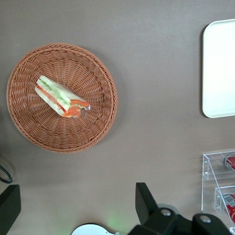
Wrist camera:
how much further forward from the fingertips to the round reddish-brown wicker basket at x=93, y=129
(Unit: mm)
409 millimetres.
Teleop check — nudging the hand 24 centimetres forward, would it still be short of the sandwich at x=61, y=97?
Yes.
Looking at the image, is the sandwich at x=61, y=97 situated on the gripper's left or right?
Left.
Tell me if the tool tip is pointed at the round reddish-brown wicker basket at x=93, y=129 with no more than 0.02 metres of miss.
No.
